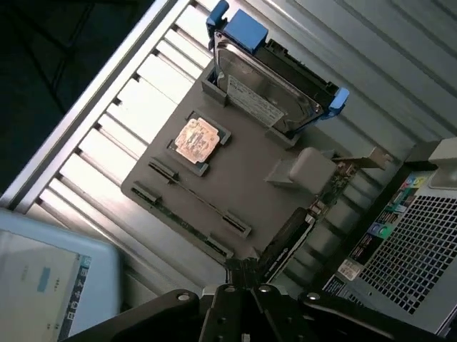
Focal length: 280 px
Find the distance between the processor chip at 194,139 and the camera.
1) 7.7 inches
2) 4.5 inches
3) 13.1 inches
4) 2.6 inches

3) 13.1 inches

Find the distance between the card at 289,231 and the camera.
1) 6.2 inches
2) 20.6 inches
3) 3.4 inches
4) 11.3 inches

4) 11.3 inches

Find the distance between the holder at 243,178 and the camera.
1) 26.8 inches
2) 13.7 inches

2) 13.7 inches

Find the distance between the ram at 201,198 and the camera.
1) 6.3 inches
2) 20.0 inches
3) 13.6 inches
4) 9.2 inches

3) 13.6 inches

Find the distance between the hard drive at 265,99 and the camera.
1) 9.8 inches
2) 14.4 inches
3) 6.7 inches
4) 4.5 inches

1) 9.8 inches

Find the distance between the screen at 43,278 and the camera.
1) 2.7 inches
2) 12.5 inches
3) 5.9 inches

2) 12.5 inches

